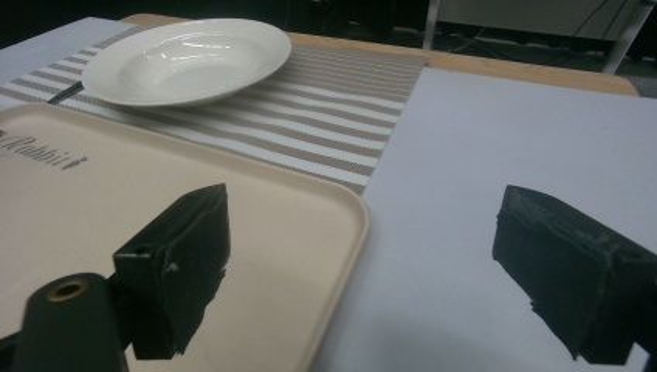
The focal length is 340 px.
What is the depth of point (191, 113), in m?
0.34
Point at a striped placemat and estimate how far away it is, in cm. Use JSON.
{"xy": [333, 99], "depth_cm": 34.6}
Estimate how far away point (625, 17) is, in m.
1.25
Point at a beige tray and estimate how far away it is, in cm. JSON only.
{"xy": [93, 192], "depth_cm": 25.6}
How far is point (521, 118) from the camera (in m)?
0.31
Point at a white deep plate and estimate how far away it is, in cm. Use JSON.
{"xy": [186, 59], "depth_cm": 41.0}
